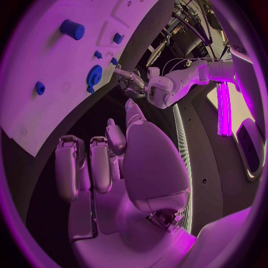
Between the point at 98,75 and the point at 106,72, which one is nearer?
the point at 98,75

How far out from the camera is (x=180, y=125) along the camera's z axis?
79.36 inches

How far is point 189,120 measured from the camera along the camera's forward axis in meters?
1.787

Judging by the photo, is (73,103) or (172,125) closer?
(73,103)

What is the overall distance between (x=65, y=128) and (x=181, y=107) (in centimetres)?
302.4

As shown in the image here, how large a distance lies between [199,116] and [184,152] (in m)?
0.936

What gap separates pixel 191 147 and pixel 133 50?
190.3cm

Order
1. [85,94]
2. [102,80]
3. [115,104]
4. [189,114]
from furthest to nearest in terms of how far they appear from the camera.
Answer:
[189,114]
[115,104]
[102,80]
[85,94]

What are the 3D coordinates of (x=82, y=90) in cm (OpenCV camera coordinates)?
(-15.5, -11.0, 19.3)

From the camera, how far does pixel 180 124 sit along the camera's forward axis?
2040mm

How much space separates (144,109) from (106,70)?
1.082 metres

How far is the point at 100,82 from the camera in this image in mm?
278

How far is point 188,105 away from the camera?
205.0cm

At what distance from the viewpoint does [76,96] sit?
0.595ft

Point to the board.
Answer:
(44, 67)

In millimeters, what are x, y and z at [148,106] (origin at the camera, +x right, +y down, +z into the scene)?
(331, -418, 1410)

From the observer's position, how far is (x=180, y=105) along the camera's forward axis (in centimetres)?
239.3

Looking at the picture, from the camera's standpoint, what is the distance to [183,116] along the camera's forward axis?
204.7 centimetres
